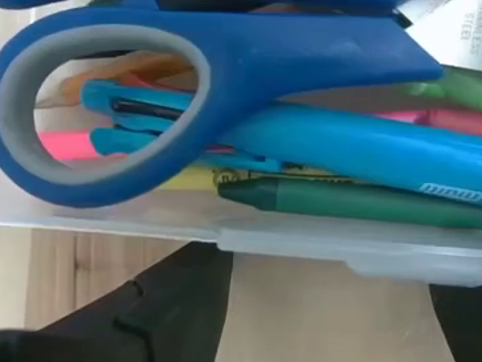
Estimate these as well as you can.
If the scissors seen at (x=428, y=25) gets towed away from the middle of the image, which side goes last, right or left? left
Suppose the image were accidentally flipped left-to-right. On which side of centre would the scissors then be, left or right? left
